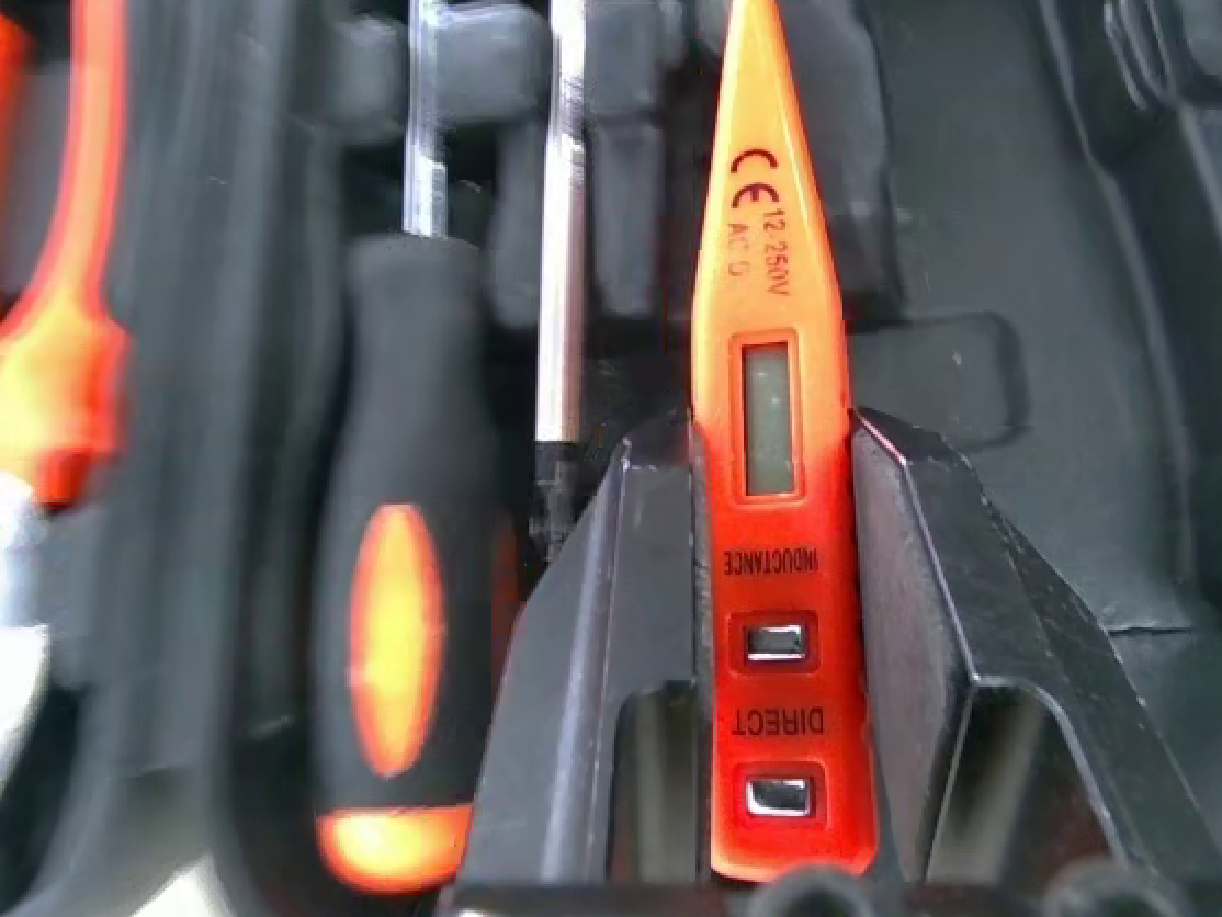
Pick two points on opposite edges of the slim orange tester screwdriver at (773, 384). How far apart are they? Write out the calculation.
Real span ≈ 1.7 cm
Opposite edges: (689, 388), (849, 382)
Apparent span = √((849 − 689)² + (388 − 382)²) = 160 px
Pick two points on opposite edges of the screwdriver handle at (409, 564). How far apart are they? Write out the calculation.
Real span ≈ 2.3 cm
Opposite edges: (319, 564), (492, 564)
Apparent span = 492 − 319 = 173 px
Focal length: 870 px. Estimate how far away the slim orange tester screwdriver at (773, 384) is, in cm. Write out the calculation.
Distance from the camera = focal length × real span ÷ apparent span = 870 × 1.7 ÷ 160 = 9.2 cm
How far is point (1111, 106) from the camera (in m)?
0.12
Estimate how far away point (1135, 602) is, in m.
0.11
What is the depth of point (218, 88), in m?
0.13
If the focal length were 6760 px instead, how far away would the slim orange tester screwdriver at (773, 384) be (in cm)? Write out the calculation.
Distance from the camera = focal length × real span ÷ apparent span = 6760 × 1.7 ÷ 160 = 71.8 cm
